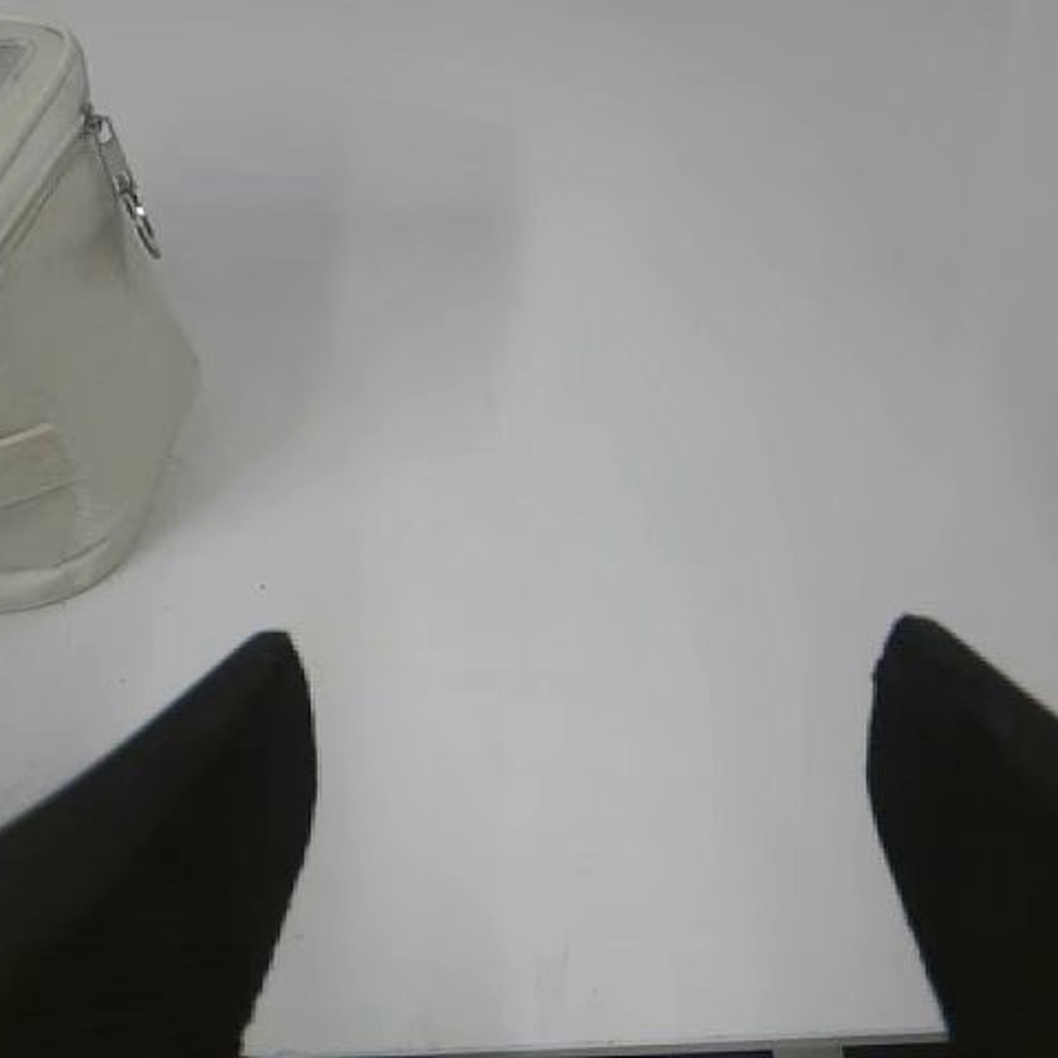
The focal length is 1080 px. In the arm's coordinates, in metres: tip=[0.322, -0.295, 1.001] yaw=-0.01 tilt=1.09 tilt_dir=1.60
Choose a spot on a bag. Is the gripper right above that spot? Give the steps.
Bag: pixel (20, 375)
Spot straight below the gripper: (633, 1056)
Error right in the image ≈ -0.160 m
Error up in the image ≈ 0.152 m
Image right, in the arm's axes = (cos(yaw), sin(yaw)) = (cos(-0.01), sin(-0.01)) = (1.000, -0.010)
Image up, in the arm's axes = (-sin(yaw), cos(yaw)) = (0.010, 1.000)
Move = error right * image right + error up * image up = -0.160 * (1.000, -0.010) + 0.152 * (0.010, 1.000) = (-0.158, 0.154) m
New position = tip + move = (0.322, -0.295) + (-0.158, 0.154) = (0.164, -0.141) m
Length of the move = sqrt((-0.158)^2 + 0.154^2) = 0.221 m
Lined up (within 0.02 m)? 0.221 >= 0.02, so no
